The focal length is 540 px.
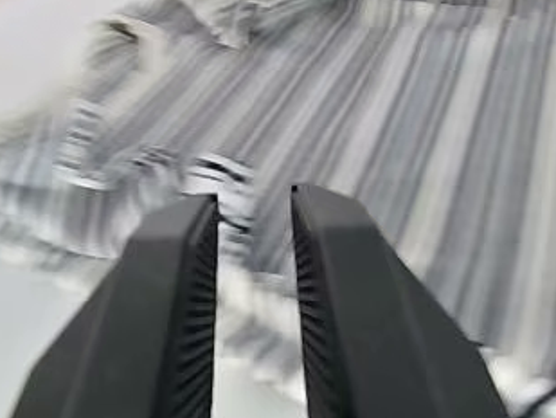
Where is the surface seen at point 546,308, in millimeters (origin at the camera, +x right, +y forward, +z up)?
(79, 175, -30)

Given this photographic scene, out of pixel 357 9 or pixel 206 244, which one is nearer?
pixel 206 244

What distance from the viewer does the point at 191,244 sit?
7.5 cm

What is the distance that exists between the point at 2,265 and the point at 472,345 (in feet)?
0.729

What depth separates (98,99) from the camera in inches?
12.34

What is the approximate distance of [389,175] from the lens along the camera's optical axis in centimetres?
23.2

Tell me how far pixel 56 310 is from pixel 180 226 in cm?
15.5

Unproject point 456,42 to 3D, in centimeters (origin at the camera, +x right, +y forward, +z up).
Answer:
(9.2, 29.3, 8.7)

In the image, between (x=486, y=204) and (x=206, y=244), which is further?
(x=486, y=204)

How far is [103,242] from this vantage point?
0.224 metres

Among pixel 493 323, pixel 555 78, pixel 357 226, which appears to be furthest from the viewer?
pixel 555 78

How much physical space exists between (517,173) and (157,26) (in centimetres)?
25.8

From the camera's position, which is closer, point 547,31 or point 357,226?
point 357,226

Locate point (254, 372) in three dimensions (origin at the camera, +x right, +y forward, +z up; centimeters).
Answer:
(-0.8, 17.5, -5.1)

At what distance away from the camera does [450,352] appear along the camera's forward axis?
6.4 cm

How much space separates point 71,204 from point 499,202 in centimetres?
17.4

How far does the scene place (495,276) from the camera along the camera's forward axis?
7.40 inches

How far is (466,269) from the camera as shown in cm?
19.2

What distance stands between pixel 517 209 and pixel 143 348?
0.178 m

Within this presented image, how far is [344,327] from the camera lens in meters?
0.064

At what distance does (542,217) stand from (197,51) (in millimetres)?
224

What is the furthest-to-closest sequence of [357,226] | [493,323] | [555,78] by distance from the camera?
1. [555,78]
2. [493,323]
3. [357,226]

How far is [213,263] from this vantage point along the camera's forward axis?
0.285 feet
